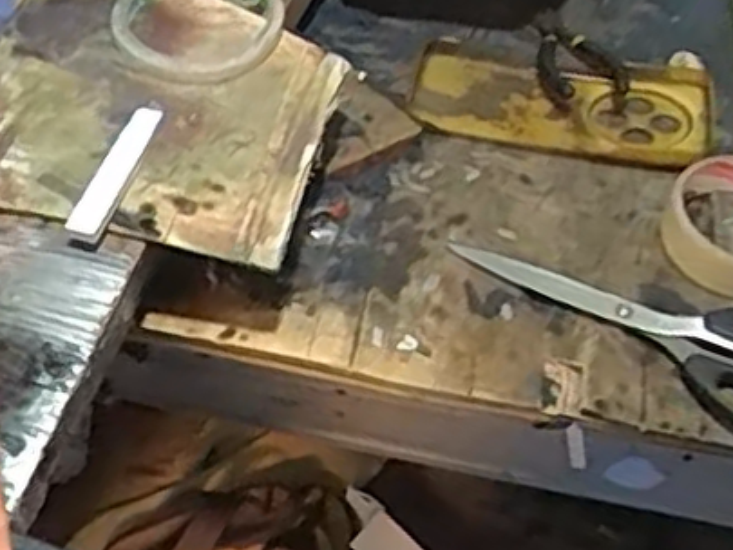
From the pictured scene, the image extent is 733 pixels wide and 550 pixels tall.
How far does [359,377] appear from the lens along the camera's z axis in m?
0.488

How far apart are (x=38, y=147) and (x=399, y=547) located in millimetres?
869

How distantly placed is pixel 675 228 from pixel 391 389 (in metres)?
0.175

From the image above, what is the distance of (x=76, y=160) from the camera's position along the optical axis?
1.559 feet

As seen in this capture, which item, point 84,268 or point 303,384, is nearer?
point 84,268

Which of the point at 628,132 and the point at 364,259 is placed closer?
the point at 364,259

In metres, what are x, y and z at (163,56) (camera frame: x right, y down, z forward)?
(-0.102, -0.110, 0.517)

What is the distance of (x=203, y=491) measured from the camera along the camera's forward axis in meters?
1.277

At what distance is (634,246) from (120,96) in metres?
0.270

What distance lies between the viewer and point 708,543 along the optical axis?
1298 mm

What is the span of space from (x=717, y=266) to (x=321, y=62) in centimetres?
22.1

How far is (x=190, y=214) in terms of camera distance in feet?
1.528

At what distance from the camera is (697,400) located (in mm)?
479

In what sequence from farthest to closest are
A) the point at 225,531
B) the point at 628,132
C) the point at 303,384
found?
the point at 225,531 → the point at 628,132 → the point at 303,384

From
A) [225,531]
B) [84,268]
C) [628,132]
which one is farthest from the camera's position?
[225,531]

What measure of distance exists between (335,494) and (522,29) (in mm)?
787

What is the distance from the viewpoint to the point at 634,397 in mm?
478

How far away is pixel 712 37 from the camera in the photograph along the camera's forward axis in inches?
25.37

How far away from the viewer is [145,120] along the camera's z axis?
492 millimetres

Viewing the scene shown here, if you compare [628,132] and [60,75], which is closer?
[60,75]

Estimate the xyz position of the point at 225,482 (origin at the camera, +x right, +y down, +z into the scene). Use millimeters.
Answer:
(-177, 260, 1292)

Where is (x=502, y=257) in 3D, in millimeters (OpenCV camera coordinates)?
(68, -9, 528)

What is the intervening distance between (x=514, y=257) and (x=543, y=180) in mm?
61
